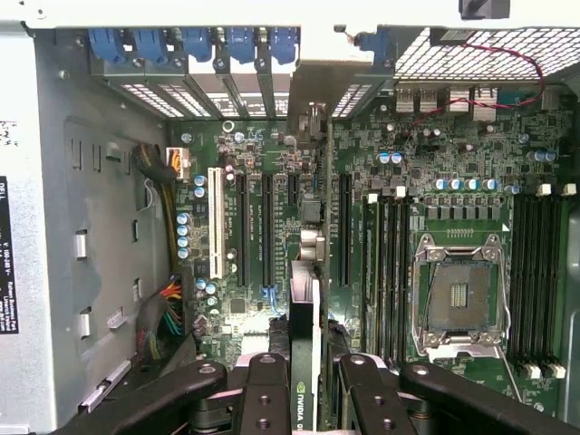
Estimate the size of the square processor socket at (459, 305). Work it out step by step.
True size ≈ 5.7 cm
Edge pixels: (459, 263), (459, 331)
Size in the image = 331 - 263 = 68 px
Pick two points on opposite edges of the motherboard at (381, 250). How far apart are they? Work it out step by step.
True size ≈ 31.6 cm
Edge pixels: (178, 241), (563, 259)
Size in the image = sqrt((563 - 178)^2 + (259 - 241)^2) = 385 px
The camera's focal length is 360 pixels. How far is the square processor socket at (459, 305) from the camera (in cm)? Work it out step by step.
Depth = focal length * true size / size in the image = 360 * 5.7 / 68 = 30.2 cm
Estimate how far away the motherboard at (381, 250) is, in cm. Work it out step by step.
Depth = focal length * true size / size in the image = 360 * 31.6 / 385 = 29.5 cm
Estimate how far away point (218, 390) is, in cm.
9.4
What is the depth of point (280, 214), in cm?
28.8
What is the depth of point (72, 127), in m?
0.16
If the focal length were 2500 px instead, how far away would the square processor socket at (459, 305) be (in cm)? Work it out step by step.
Depth = focal length * true size / size in the image = 2500 * 5.7 / 68 = 209.6 cm
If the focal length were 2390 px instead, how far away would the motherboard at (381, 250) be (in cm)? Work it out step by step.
Depth = focal length * true size / size in the image = 2390 * 31.6 / 385 = 196.2 cm
